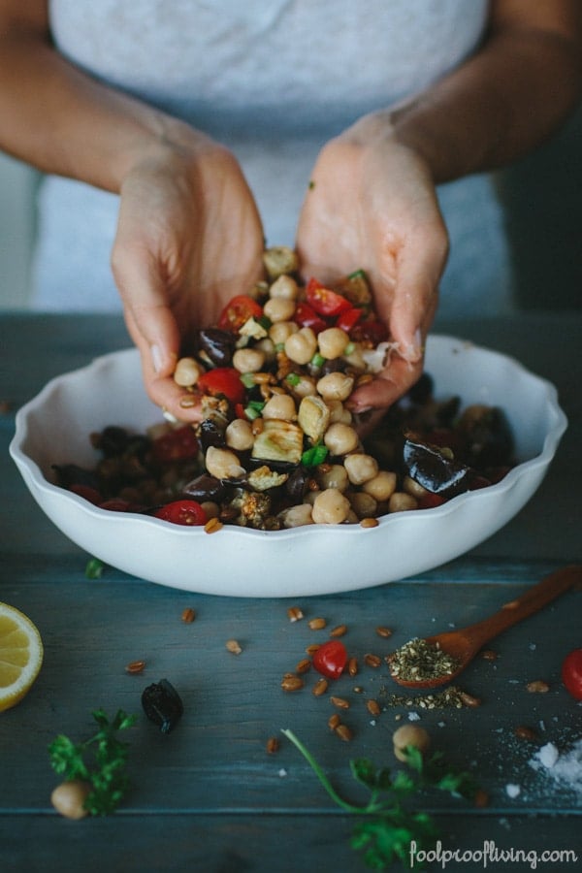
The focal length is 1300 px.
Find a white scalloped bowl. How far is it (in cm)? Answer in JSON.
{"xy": [297, 545], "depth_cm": 68.7}
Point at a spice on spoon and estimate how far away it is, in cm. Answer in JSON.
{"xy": [421, 662], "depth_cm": 69.8}
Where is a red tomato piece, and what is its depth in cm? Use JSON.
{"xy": [182, 513], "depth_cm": 72.5}
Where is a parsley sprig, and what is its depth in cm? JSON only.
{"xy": [394, 802], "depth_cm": 61.4}
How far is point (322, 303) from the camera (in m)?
0.854
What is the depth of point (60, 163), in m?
1.009
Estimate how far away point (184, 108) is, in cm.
106.8
